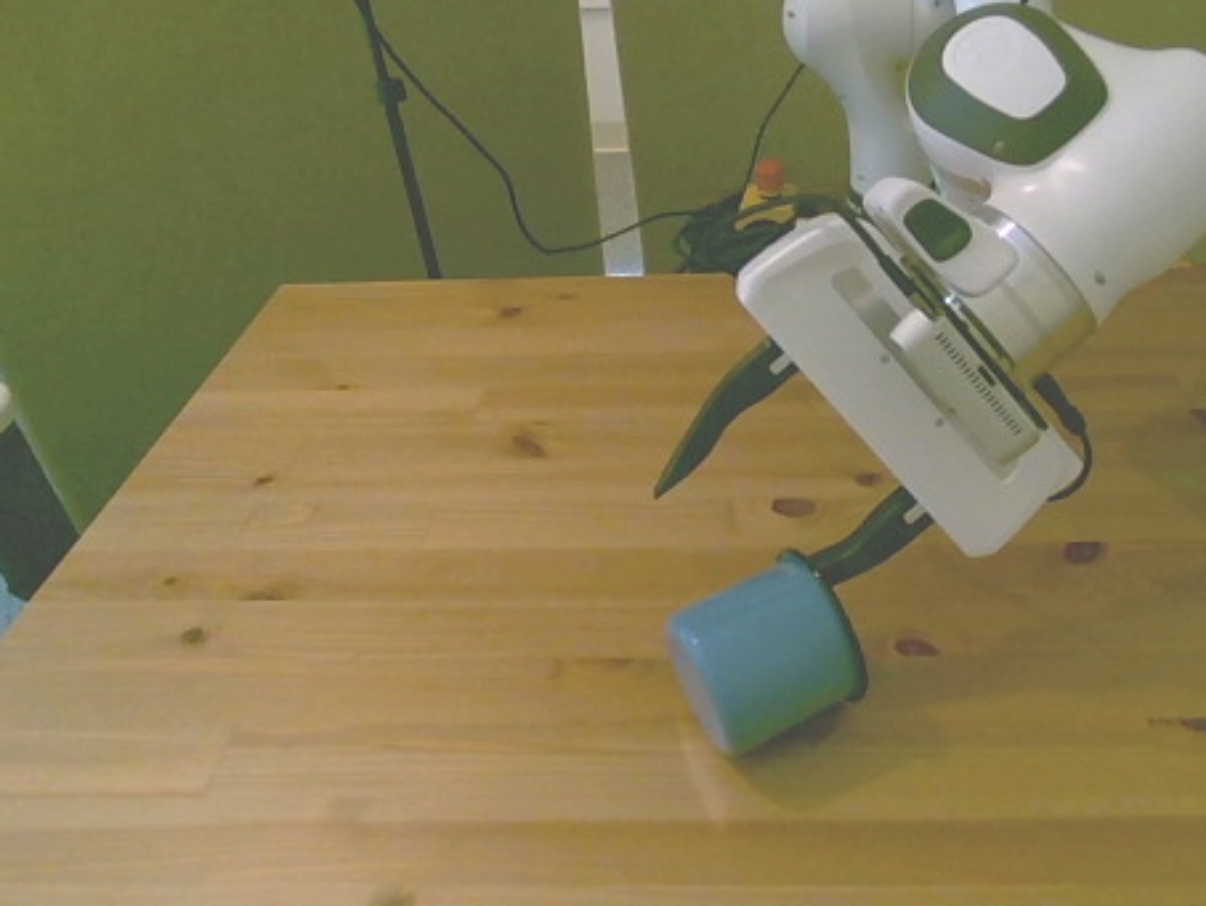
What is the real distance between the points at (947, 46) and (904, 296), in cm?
13.7
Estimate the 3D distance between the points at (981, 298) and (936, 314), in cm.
2.9
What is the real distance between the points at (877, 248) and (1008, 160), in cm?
8.1
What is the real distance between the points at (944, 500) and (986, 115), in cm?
19.6
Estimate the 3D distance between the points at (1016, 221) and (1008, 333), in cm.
5.4
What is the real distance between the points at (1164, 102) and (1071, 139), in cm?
4.5
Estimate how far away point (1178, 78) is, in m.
0.50
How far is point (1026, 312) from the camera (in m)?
0.50
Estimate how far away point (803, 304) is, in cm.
51.3
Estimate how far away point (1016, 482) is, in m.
0.54
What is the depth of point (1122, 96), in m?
0.51
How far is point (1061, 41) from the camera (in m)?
0.52
